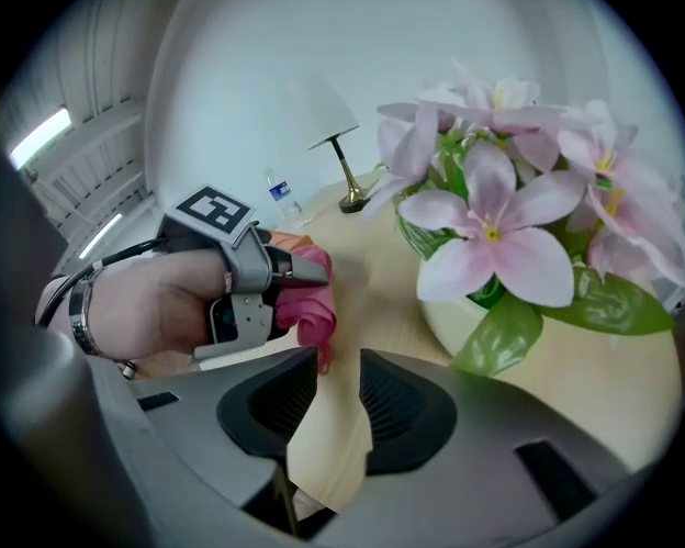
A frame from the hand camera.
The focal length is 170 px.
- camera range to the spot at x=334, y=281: 29 centimetres.
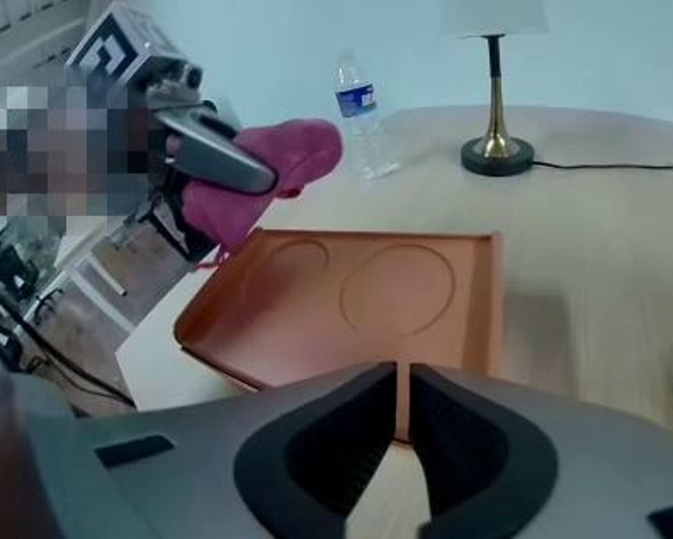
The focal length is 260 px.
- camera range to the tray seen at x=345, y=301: 19 centimetres.
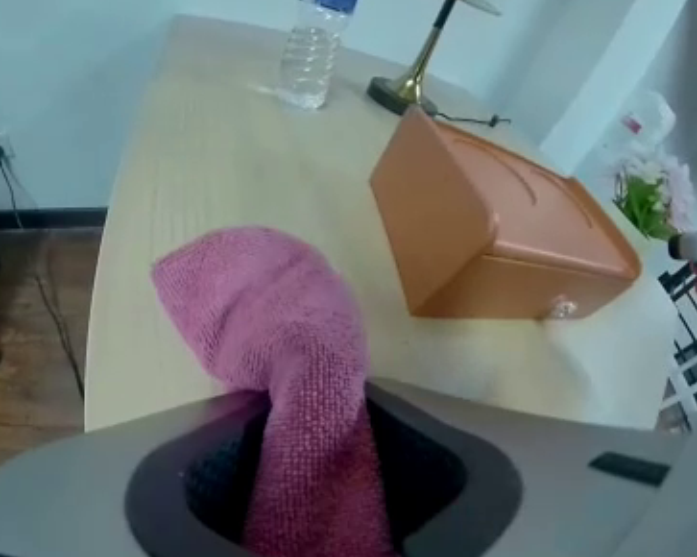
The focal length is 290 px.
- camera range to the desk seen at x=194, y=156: 19 centimetres.
